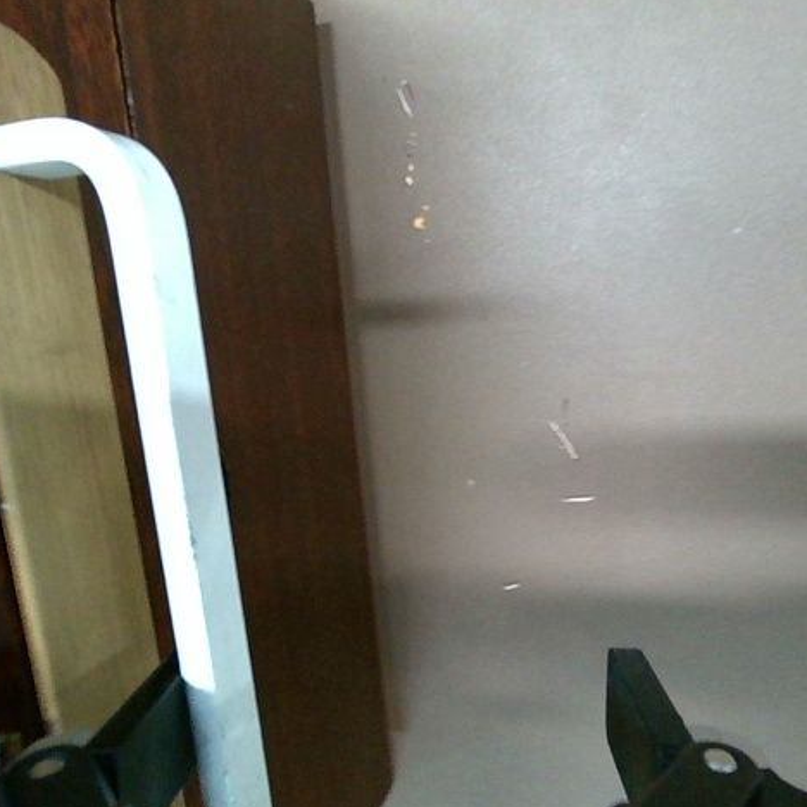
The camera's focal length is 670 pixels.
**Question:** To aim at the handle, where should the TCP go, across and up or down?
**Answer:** left 6.5 centimetres and up 11.4 centimetres

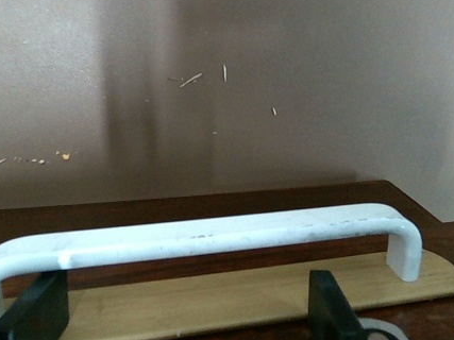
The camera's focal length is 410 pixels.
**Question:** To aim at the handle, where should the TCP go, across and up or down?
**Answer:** left 0.8 centimetres and up 2.3 centimetres

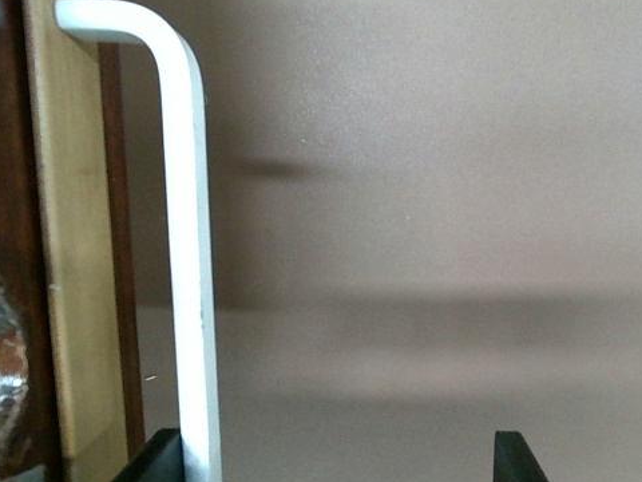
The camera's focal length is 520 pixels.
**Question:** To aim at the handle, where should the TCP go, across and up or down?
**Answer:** left 6.2 centimetres and up 12.2 centimetres

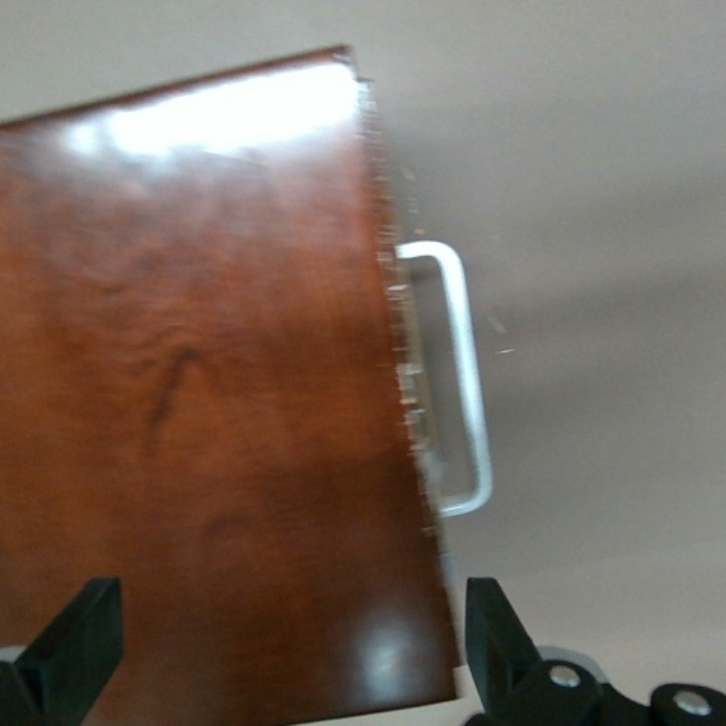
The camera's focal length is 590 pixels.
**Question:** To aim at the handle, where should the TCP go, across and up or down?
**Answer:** right 9.5 centimetres and up 11.5 centimetres

